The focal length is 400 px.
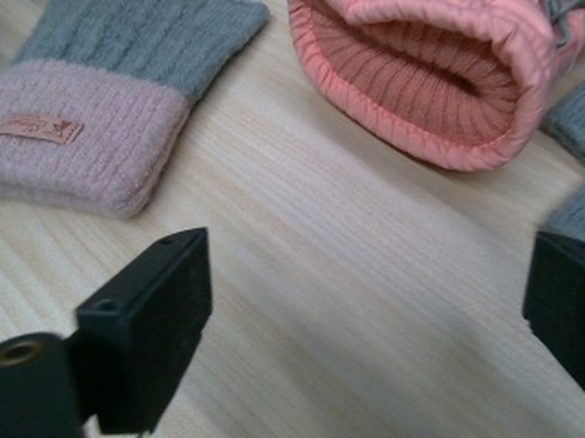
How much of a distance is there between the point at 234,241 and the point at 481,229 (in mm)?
84

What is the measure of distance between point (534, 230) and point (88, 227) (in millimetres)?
156

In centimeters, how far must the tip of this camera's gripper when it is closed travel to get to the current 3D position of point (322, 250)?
2.5

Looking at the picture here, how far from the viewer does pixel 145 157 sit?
14.3cm

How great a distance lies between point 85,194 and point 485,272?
13.5 centimetres

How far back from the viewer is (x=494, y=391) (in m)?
0.108

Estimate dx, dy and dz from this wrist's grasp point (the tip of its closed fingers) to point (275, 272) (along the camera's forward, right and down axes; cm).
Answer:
(2.2, -2.5, 1.1)

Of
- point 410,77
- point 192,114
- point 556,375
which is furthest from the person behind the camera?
point 192,114

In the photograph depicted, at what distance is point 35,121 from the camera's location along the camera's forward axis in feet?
0.492

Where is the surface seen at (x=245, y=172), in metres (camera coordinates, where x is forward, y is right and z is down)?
(0.152, -0.017, -0.017)

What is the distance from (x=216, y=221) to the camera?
0.472ft

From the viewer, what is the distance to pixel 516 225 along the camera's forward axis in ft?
0.421

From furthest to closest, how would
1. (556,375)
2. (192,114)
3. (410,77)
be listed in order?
(192,114), (410,77), (556,375)

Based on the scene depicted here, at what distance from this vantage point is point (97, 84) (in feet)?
0.526

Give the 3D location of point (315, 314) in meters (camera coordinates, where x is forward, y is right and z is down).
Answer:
(0.125, 0.007, 0.030)

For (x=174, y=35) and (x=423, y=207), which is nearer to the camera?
(x=423, y=207)

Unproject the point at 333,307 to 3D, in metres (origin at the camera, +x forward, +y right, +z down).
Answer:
(0.125, 0.013, 0.028)

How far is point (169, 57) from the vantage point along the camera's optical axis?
0.169m

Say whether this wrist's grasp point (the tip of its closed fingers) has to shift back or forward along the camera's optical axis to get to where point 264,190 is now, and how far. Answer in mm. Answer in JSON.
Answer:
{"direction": "forward", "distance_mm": 36}

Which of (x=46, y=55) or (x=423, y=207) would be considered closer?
(x=423, y=207)

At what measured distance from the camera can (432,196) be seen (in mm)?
137

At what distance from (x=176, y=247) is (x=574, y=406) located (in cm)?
11.4

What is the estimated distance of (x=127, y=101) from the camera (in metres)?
0.155

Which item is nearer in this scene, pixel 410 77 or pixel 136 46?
pixel 410 77

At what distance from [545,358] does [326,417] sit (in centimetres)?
6.6

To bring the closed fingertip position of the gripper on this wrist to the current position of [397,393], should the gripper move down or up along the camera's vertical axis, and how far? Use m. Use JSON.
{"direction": "down", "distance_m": 0.044}

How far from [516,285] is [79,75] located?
0.584ft
